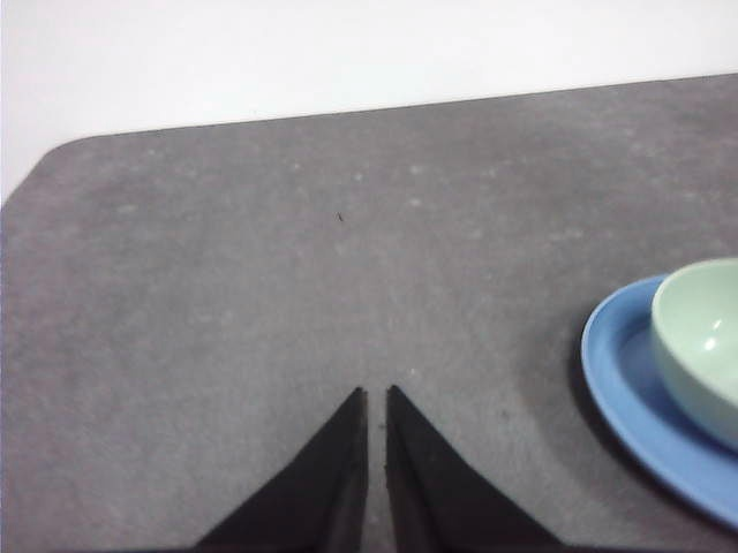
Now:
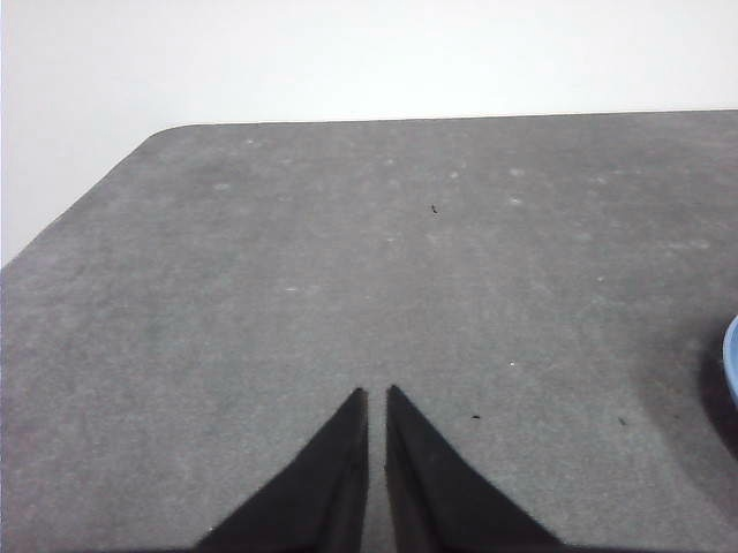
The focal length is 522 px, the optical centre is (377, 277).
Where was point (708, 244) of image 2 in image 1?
[581, 232]
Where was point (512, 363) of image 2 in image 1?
[413, 370]
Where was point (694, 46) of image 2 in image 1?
[572, 28]
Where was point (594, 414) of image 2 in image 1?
[481, 410]
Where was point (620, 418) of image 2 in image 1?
[503, 411]
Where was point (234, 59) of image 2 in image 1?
[124, 68]
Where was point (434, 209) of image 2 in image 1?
[340, 217]
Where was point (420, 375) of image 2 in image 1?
[332, 393]
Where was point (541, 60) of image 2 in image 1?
[433, 51]
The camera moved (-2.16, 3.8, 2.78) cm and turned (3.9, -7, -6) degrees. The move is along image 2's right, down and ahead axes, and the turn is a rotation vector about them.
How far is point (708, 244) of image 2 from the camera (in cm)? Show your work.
Match in image 1: (581, 232)
Lens distortion: small
Corrected for the turn = (581, 232) rotated by (-3.9, 7, 6) degrees = (660, 292)
Disparity in x = 660 - 708 = -48 px
Pixels from centre = 660 - 377 = 283 px
Depth = (focal length * move right - pixels from centre * move ahead) / disparity = (522 * (-2.16) - 283 * 2.78) / (-48) = (-1127.52 - 786.74) / (-48) = -1914.26 / (-48) = 39.9 cm
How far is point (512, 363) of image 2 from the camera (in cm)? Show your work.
Match in image 1: (413, 370)
Lens distortion: small
Corrected for the turn = (413, 370) rotated by (-3.9, 7, 6) degrees = (467, 416)
Disparity in y = 416 - 363 = 53 px
Pixels from centre = 416 - 277 = 139 px
Depth = (focal length * move down - pixels from centre * move ahead) / disparity = (522 * 3.8 - 139 * 2.78) / 53 = (1983.6 - 386.42) / 53 = 1597.18 / 53 = 30.1 cm
